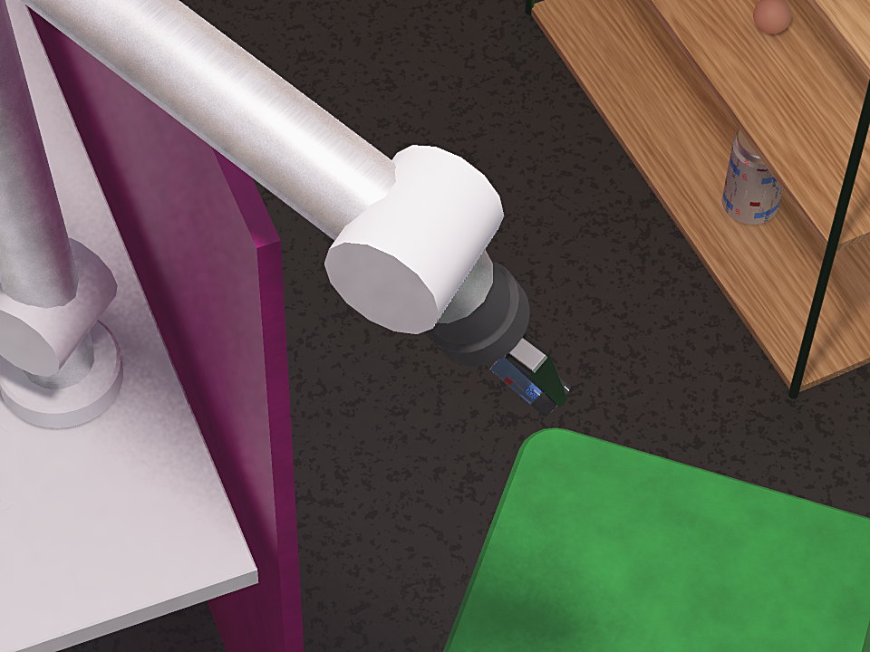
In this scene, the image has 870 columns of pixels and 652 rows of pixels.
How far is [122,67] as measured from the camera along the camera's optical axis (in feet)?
5.838

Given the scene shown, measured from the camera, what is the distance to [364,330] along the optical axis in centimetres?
321.2

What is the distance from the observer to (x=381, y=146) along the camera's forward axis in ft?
11.147

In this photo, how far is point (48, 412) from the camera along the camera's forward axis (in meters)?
2.339

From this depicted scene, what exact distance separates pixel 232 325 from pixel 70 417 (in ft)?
1.076

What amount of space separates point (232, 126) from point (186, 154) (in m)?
0.305

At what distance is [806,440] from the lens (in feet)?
10.254

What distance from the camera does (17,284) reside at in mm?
2214

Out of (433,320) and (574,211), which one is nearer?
(433,320)

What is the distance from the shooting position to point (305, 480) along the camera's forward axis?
307.6cm

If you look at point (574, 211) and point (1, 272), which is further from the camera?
point (574, 211)

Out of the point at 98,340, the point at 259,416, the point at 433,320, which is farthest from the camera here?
the point at 98,340

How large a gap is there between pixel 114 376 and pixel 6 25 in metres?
0.491

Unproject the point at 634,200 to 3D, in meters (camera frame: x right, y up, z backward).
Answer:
(0.282, 0.177, -3.350)

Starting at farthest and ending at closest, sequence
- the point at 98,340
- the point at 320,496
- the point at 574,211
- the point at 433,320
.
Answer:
the point at 574,211
the point at 320,496
the point at 98,340
the point at 433,320

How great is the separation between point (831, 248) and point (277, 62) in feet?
3.198

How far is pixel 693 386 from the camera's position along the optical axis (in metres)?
3.171

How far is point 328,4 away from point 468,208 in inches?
73.92

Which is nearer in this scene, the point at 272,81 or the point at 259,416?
the point at 272,81

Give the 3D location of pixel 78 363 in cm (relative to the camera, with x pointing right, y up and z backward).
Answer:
(-35.0, -3.7, -233.3)

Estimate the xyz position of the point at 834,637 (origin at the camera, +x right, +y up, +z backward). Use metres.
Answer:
(0.411, -0.320, -2.444)

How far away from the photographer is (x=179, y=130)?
2.040 meters

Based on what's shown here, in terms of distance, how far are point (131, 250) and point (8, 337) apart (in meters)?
0.365
